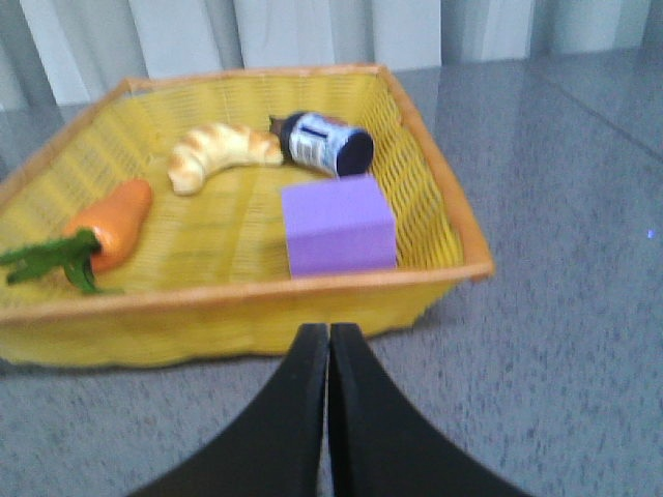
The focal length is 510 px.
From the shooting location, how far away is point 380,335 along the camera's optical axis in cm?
30.6

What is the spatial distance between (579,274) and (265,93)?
1.194ft

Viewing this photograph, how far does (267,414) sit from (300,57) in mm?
694

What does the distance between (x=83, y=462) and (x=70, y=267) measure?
11.9 cm

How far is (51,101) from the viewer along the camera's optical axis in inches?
28.96

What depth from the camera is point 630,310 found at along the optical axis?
31.0cm

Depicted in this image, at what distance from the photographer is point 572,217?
0.392 meters

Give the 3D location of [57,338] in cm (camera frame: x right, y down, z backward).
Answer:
(-13.2, 5.0, -25.2)

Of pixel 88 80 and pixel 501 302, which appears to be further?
pixel 88 80

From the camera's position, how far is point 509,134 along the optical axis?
0.527 metres

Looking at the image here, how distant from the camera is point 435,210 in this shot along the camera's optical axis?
0.305 metres

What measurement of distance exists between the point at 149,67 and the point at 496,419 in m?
0.652

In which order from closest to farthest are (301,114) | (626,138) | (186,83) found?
(301,114), (626,138), (186,83)

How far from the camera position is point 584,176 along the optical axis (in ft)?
1.451

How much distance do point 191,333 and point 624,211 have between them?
332 millimetres

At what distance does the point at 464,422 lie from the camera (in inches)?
10.07

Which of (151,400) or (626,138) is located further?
(626,138)

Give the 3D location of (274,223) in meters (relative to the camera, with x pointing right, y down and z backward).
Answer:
(-0.043, -0.011, -0.408)

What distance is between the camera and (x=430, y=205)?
1.032 feet

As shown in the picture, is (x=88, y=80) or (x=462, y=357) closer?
(x=462, y=357)

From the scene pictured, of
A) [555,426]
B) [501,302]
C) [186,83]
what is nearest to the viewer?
[555,426]

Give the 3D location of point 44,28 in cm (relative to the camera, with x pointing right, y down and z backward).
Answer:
(-37.0, -27.1, -67.0)

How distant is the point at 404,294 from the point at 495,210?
0.193m
